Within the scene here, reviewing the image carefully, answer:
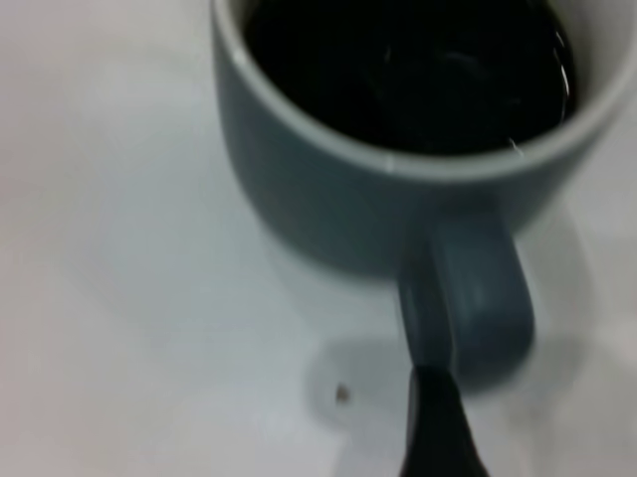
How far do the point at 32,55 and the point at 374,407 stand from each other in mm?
179

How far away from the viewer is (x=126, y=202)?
0.703 feet

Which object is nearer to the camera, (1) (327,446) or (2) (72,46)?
(1) (327,446)

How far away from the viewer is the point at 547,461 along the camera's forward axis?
19.0 cm

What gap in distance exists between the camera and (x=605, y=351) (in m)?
0.198

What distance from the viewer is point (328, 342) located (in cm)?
19.8

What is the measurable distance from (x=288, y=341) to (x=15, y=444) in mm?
91

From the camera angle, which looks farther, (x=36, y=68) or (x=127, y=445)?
(x=36, y=68)

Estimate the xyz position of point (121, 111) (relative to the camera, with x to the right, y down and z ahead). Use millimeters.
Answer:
(-70, -48, 223)

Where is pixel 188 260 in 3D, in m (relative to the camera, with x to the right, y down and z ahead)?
(-0.043, 0.006, 0.209)

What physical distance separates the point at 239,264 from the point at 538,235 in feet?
0.336

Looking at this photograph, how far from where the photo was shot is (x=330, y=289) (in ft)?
0.663

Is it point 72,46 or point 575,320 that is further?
point 72,46

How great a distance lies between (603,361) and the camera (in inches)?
7.76

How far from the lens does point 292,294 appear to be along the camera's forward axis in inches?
7.96

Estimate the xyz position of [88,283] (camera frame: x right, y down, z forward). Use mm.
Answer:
(-76, 14, 205)

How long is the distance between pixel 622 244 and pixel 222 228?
0.447 ft

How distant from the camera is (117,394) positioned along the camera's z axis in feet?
0.639

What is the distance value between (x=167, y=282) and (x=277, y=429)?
61 mm

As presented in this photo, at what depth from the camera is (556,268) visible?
8.04 inches

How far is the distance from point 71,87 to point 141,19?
3.7 centimetres
